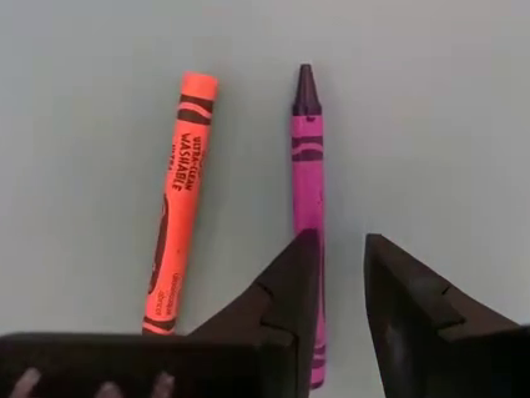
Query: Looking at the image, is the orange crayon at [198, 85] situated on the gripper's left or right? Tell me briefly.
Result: Left, as far as I can tell.
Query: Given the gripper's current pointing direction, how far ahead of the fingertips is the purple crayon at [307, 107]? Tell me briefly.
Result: Around 0.8 centimeters forward.
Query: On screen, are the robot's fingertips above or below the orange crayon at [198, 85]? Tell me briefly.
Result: In the 2D image, the robot's fingertips are below the orange crayon at [198, 85].
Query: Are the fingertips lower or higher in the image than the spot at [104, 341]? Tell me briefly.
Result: In the image, the fingertips appear higher than the spot at [104, 341].
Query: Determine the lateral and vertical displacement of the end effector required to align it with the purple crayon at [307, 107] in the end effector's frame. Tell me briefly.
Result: You'd move 0.8 centimeters left and 3.7 centimeters up.
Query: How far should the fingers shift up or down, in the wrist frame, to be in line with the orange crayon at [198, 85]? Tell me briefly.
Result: 4.4 centimeters up.
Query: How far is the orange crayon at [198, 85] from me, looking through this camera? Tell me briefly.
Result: Close to 9.6 centimeters.
